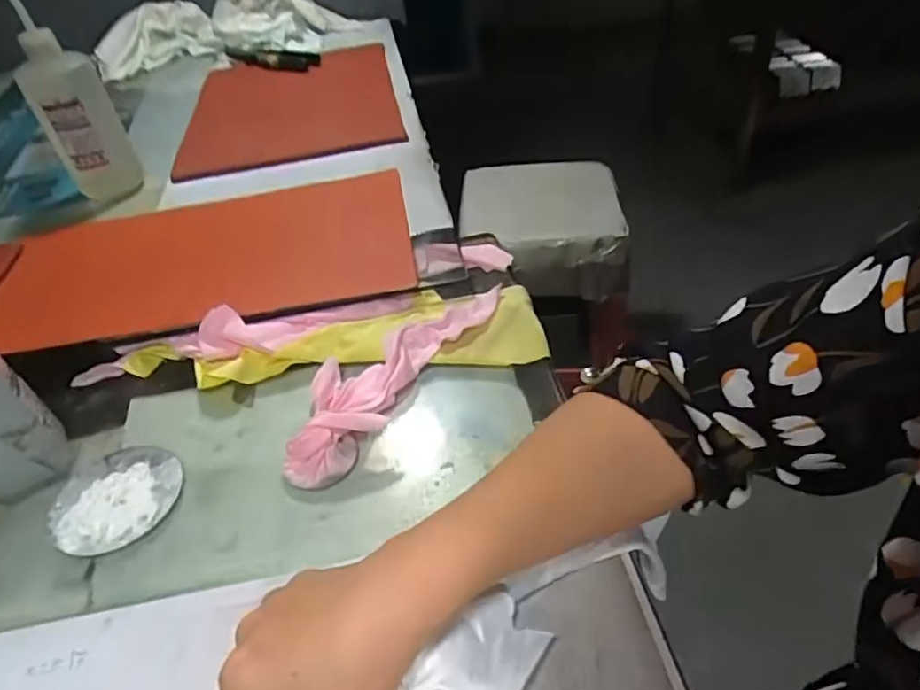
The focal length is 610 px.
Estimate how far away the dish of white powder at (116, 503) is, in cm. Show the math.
Edge pixels: (51, 536), (182, 465)
True span: about 10.1 cm
Apparent span = sqrt((182 - 51)^2 + (536 - 465)^2) = 149 px
Depth = focal length * true span / apparent span = 610 * 10.1 / 149 = 41.3 cm
